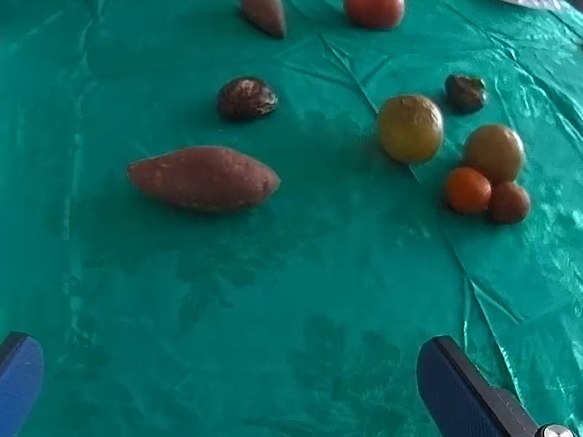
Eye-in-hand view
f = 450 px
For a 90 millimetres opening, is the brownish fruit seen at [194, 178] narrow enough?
yes

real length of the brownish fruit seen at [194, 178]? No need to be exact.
92 millimetres

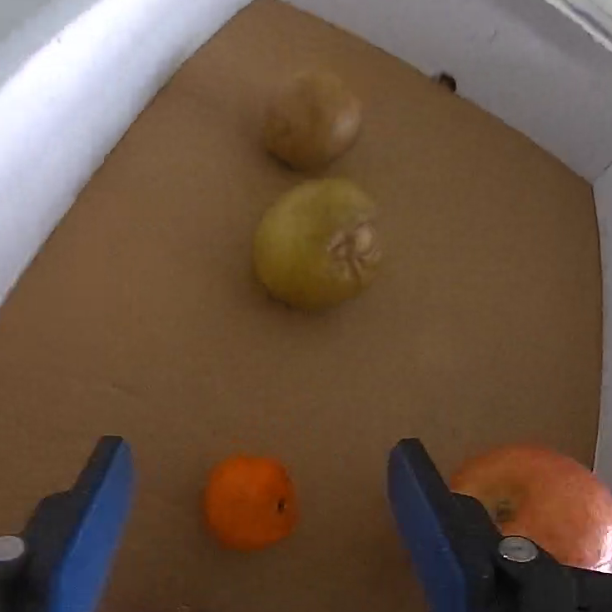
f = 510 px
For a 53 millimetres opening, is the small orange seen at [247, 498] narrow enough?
yes

